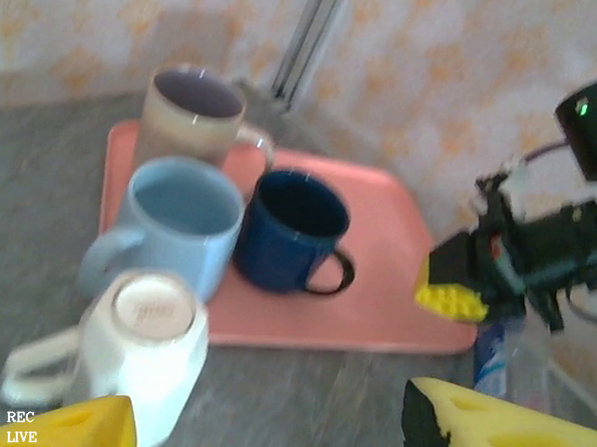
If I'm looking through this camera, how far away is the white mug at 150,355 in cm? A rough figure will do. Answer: 25
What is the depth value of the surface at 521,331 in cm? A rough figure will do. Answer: 49
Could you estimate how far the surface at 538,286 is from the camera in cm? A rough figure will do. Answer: 36
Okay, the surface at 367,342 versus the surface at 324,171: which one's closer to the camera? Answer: surface at 367,342
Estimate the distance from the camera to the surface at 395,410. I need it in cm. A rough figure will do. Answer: 42
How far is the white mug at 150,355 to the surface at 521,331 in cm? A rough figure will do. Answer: 38
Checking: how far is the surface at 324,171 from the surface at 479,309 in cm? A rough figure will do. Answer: 29
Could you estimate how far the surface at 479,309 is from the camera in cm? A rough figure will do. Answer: 39
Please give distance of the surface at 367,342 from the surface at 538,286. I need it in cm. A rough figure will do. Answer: 16
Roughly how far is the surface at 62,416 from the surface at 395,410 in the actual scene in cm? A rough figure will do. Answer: 39
